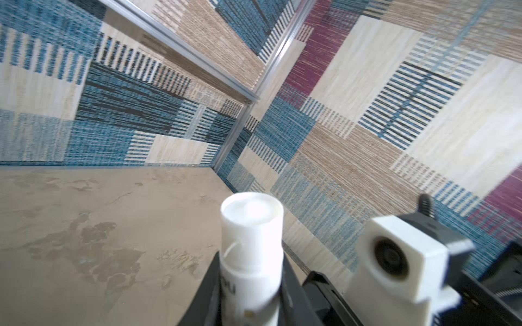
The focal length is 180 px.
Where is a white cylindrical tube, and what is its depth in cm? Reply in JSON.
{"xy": [251, 254], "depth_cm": 6.2}
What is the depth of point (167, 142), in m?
0.671
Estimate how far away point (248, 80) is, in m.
0.773
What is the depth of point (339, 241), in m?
0.652
